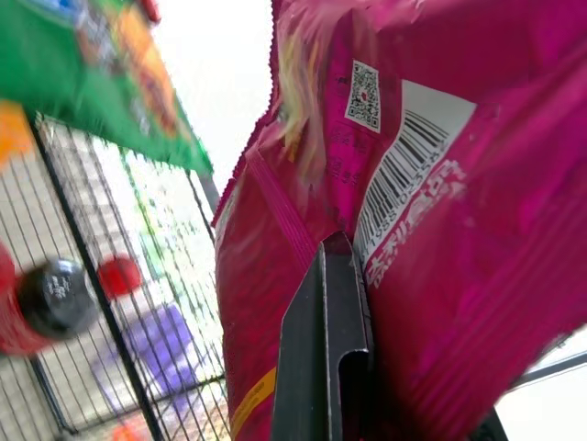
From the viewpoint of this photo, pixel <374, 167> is 8.9cm away.
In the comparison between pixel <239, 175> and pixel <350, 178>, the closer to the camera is pixel <350, 178>.
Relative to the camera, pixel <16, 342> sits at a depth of 21.7cm.
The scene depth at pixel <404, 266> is 6.8cm.
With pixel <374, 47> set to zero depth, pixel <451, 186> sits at -2.6cm.
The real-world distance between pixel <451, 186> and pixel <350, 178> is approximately 4.0cm.
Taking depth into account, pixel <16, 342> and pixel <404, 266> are 24.9cm apart.
